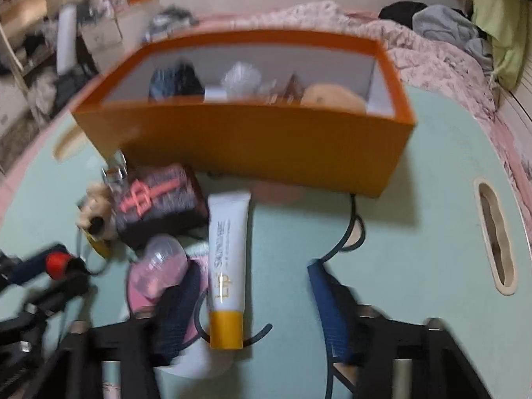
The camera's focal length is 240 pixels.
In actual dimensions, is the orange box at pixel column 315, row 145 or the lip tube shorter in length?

The lip tube

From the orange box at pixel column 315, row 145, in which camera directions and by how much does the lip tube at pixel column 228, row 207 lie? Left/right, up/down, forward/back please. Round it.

Left 5 centimetres; down 3 centimetres; forward 2 centimetres

